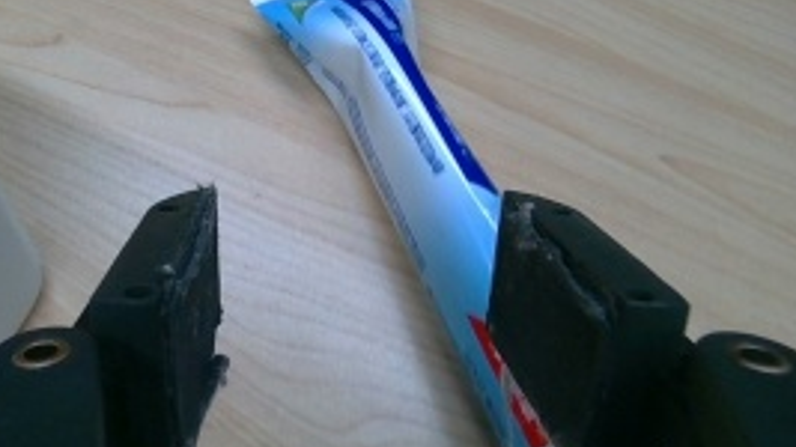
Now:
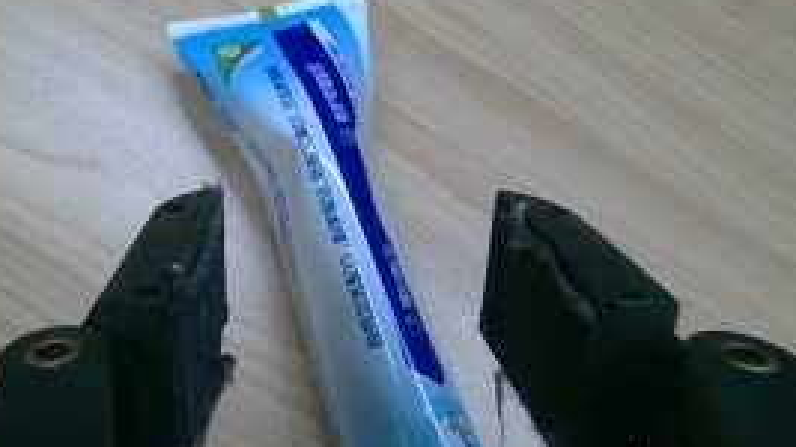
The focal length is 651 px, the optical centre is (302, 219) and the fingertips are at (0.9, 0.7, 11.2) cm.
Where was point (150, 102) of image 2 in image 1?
[240, 60]
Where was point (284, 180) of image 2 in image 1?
[355, 88]
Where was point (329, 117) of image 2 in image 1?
[384, 29]
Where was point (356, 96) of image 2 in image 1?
[402, 19]
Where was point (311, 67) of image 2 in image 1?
[365, 2]
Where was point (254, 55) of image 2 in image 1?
[320, 3]
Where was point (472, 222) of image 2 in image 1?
[516, 124]
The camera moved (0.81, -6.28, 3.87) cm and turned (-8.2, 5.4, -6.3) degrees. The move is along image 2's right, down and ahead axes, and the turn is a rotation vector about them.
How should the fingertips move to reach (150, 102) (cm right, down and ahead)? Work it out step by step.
Match in image 1: (240, 60)
Lens distortion: small
Without the rotation = (240, 60) rotated by (8.2, -5.4, 6.3) degrees = (197, -56)
Shift in y = -56 − 102 = -158 px
Pixels from centre = -56 − 219 = -275 px
Depth = (focal length × move down − pixels from centre × move ahead) ÷ shift = (651 × (-6.28) − (-275) × 3.87) ÷ (-158) = (-4088.28 − (-1064.25)) ÷ (-158) = -3024.03 ÷ (-158) = 19.1 cm
Right of the camera = (x − centre x) × depth ÷ focal length = (150 − 302) × 19.1 ÷ 651 = -4.5 cm
Down from the camera = (y − centre y) × depth ÷ focal length = (102 − 219) × 19.1 ÷ 651 = -3.4 cm
From the fingertips = (right, down, depth) − fingertips = (-4.5, -3.4, 19.1) − (0.9, 0.7, 11.2) = (-5.4, -4.1, 7.9) cm
If I closed now, would that point be between the fingertips? no
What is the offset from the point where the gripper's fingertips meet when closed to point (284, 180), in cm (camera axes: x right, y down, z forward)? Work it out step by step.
Match in image 1: (355, 88)
Lens distortion: small
Without the rotation = (355, 88) rotated by (8.2, -5.4, 6.3) degrees = (314, -8)
Shift in y = -8 − 180 = -188 px
Pixels from centre = -8 − 219 = -227 px
Depth = (focal length × move down − pixels from centre × move ahead) ÷ shift = (651 × (-6.28) − (-227) × 3.87) ÷ (-188) = (-4088.28 − (-878.49)) ÷ (-188) = -3209.79 ÷ (-188) = 17.1 cm
Right of the camera = (x − centre x) × depth ÷ focal length = (284 − 302) × 17.1 ÷ 651 = -0.5 cm
Down from the camera = (y − centre y) × depth ÷ focal length = (180 − 219) × 17.1 ÷ 651 = -1.0 cm
From the fingertips = (right, down, depth) − fingertips = (-0.5, -1.0, 17.1) − (0.9, 0.7, 11.2) = (-1.4, -1.7, 5.9) cm
If I closed now, would that point be between the fingertips? no
